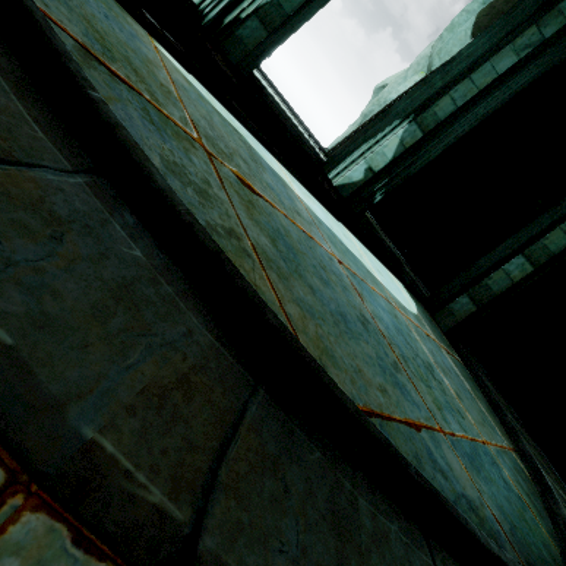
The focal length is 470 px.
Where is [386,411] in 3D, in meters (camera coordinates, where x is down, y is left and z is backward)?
(0.63, -0.52, -2.25)

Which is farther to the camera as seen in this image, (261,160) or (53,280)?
(261,160)

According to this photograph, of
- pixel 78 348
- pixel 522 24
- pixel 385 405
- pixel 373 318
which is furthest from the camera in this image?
pixel 522 24

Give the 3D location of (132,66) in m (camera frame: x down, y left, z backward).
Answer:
(-1.11, 0.75, -2.50)

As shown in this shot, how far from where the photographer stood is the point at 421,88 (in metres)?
8.57

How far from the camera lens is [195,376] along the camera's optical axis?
40.7 inches

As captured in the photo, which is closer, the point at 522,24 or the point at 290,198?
the point at 290,198

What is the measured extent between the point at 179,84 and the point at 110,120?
1.99m

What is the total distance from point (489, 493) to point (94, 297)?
9.69 ft

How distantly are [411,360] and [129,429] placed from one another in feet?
10.6

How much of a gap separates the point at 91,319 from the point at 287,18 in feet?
26.1

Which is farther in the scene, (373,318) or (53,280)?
(373,318)

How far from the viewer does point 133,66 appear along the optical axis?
8.29ft

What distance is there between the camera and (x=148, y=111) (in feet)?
7.30

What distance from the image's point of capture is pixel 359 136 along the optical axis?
354 inches

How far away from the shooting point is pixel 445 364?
5440 mm

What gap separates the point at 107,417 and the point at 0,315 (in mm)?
217

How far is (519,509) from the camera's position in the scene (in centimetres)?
345

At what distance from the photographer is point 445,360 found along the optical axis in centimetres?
574

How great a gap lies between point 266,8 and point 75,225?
7.37m

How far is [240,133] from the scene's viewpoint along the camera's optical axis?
3924 millimetres

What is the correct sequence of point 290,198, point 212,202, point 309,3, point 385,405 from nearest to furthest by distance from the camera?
point 212,202 < point 385,405 < point 290,198 < point 309,3

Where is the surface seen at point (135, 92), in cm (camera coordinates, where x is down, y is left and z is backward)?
(-88, 66, -225)
